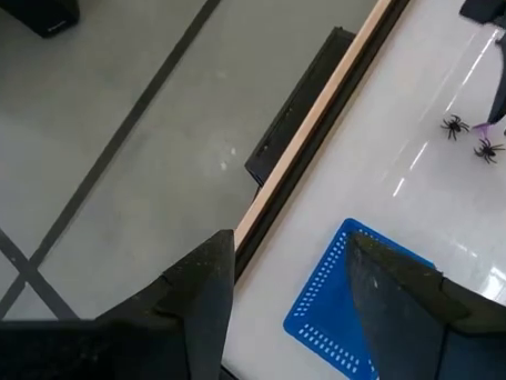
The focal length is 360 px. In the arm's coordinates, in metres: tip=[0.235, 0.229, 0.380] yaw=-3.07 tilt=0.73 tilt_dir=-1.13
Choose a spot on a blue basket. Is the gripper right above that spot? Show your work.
Blue basket: pixel (323, 323)
Spot straight below the gripper: (362, 288)
Gap right in the image: about -0.051 m
Gap up in the image: about -0.041 m
Image right, in the arm's axes = (cos(yaw), sin(yaw)) = (cos(-3.07), sin(-3.07)) = (-0.997, -0.072)
Image up, in the arm's axes = (-sin(yaw), cos(yaw)) = (0.072, -0.997)
Move = gap right * image right + gap up * image up = -0.051 * (-0.997, -0.072) + (-0.041) * (0.072, -0.997) = (0.048, 0.045) m
Target = tip + move = (0.235, 0.229) + (0.048, 0.045) = (0.283, 0.274) m
Length of the move = sqrt(0.048^2 + 0.045^2) = 0.066 m
Lined up (within 0.02 m)? 0.066 >= 0.02, so no
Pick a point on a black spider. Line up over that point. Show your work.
Black spider: pixel (453, 125)
Spot straight below the gripper: (362, 288)
Gap right in the image: about 0.135 m
Gap up in the image: about 0.203 m
Image right, in the arm's axes = (cos(yaw), sin(yaw)) = (cos(-3.07), sin(-3.07)) = (-0.997, -0.072)
Image up, in the arm's axes = (-sin(yaw), cos(yaw)) = (0.072, -0.997)
Move = gap right * image right + gap up * image up = 0.135 * (-0.997, -0.072) + 0.203 * (0.072, -0.997) = (-0.120, -0.212) m
Target = tip + move = (0.235, 0.229) + (-0.120, -0.212) = (0.115, 0.017) m
Length of the move = sqrt((-0.120)^2 + (-0.212)^2) = 0.244 m
Lined up before moving (within 0.02 m)? 0.244 >= 0.02, so no
